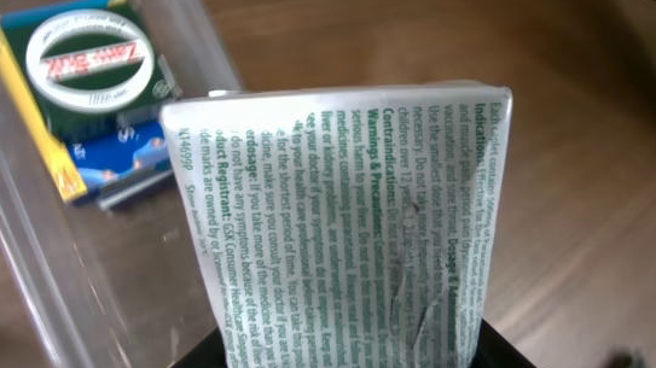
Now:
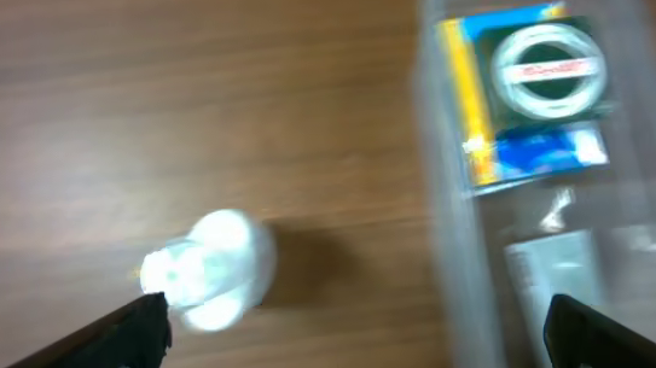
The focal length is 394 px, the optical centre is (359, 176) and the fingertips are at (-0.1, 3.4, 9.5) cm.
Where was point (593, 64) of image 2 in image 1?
[142, 45]
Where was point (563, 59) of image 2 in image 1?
[107, 45]
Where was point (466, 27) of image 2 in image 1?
[1, 24]
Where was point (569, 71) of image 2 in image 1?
[114, 57]
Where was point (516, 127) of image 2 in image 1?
[76, 127]
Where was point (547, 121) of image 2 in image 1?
[103, 113]
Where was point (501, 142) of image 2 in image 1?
[75, 148]
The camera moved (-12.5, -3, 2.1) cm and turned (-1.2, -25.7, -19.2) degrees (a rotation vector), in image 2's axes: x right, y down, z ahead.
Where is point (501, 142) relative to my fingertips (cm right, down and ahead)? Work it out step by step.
In image 1: (75, 148)
Lens distortion: small
With the camera's turn undone = (75, 148) rotated by (1.2, 25.7, 19.2) degrees = (307, 95)
Shift in x = 307 - 501 = -194 px
Pixels from centre = 307 - 359 = -52 px
Depth = (focal length * move right - pixels from centre * move ahead) / shift = (394 * (-12.5) - (-52) * 2.1) / (-194) = (-4925 - (-109.2)) / (-194) = -4815.8 / (-194) = 24.8 cm
Right of the camera = (x - centre x) * depth / focal length = (501 - 359) * 24.8 / 394 = 8.9 cm
Down from the camera = (y - centre y) * depth / focal length = (142 - 176) * 24.8 / 394 = -2.1 cm
From the fingertips = (right, down, depth) - fingertips = (8.9, -2.1, 24.8) - (-0.1, 3.4, 9.5) = (9.0, -5.5, 15.3) cm
If I closed now, would that point be between the fingertips? no
